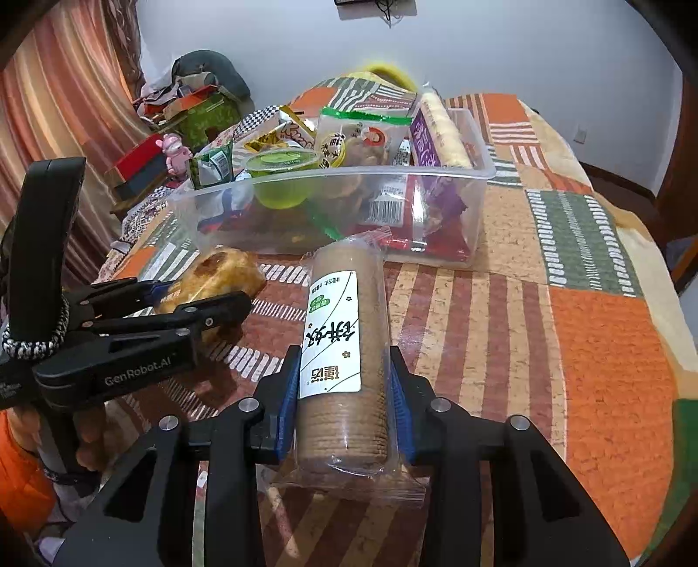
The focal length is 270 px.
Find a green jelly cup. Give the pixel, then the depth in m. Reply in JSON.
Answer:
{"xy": [282, 168], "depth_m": 0.161}

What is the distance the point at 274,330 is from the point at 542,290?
0.174 metres

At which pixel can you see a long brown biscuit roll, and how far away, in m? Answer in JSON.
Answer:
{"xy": [345, 345], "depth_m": 0.100}

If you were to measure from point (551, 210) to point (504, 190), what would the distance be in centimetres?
5.2

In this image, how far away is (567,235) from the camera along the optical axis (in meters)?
0.160

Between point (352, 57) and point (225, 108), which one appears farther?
point (225, 108)

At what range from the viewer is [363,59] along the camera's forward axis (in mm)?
1095

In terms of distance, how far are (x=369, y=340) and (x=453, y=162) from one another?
0.109 meters

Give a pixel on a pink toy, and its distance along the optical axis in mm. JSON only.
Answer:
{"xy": [175, 151], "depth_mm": 855}

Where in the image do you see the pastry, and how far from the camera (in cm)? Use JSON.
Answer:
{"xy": [214, 279], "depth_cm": 16.0}

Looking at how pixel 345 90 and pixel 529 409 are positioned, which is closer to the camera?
pixel 529 409

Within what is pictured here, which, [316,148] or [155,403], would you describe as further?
[316,148]

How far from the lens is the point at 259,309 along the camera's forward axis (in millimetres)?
175

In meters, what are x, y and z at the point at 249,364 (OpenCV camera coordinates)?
(-0.053, 0.043, 0.147)

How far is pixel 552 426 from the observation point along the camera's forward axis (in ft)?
0.266

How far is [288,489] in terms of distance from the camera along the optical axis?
0.306ft

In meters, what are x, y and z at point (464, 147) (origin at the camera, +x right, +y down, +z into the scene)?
(0.074, -0.085, 0.132)

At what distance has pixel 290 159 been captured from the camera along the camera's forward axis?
169mm

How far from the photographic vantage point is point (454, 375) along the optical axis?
0.116 m

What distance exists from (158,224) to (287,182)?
0.381m

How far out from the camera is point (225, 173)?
21.8 cm

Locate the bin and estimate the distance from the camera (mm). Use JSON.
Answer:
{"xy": [441, 218], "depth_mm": 144}
